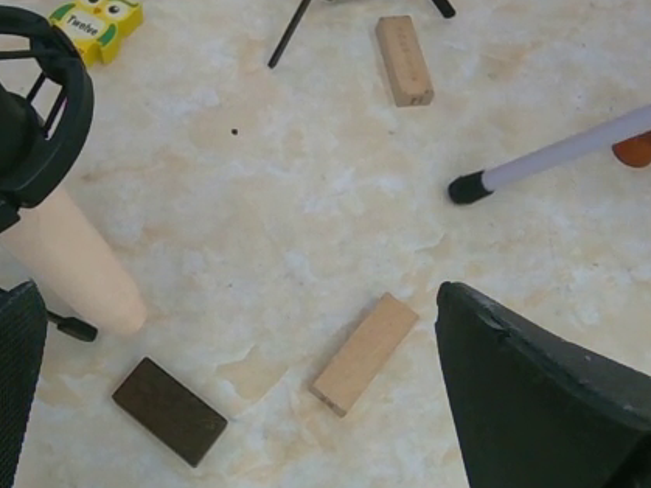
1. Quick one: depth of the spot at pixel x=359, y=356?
The depth of the spot at pixel x=359, y=356 is 40.0 cm.
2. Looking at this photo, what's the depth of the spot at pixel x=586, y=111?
From the viewpoint of this photo, the spot at pixel x=586, y=111 is 52.2 cm away.
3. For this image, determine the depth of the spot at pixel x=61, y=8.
As far as I can tell, the spot at pixel x=61, y=8 is 47.0 cm from the camera.
